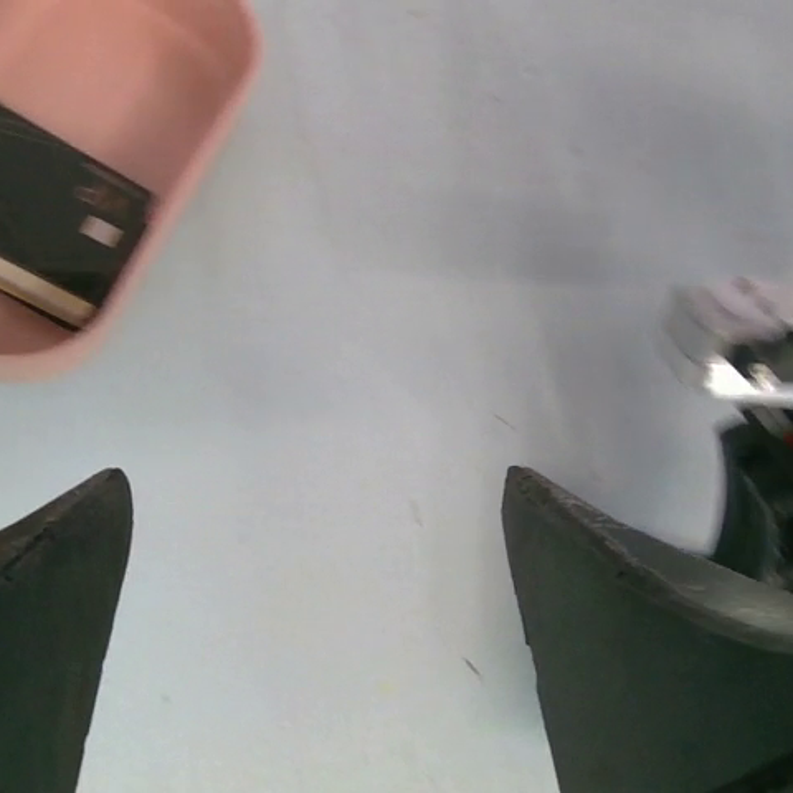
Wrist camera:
how far forward along the approach axis is the pink tray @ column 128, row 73 relative to the finger tips
Answer: About 228 mm.
Sideways adjustment for the pink tray?
Answer: 84 mm to the left.
